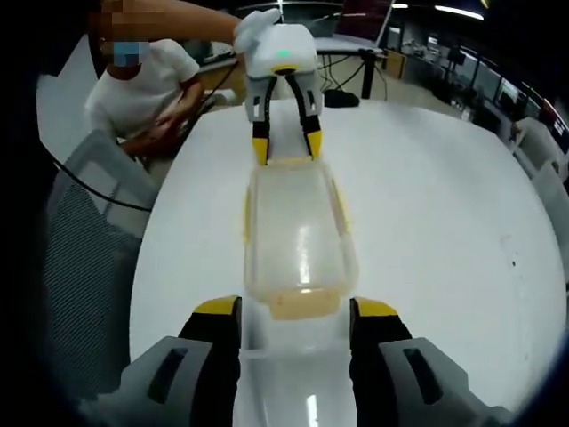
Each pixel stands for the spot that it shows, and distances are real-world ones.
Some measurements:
- Straight-line distance, the spot at (444, 165) to the spot at (287, 237)? Round it.
- about 13 inches
- Straight-line distance, the spot at (351, 159) to the spot at (357, 286)? Round it.
- about 7 inches
- Straight-line distance, the spot at (372, 137) to the spot at (259, 140)? Round it.
- about 8 inches
- whats closer to the camera the spot at (259, 140) or the spot at (357, 286)
- the spot at (357, 286)
- Relative to the camera, is the spot at (342, 282) farther off than the spot at (372, 137)? Return a boolean.
- false
- the depth at the spot at (287, 237)? Round it.
- about 8 inches
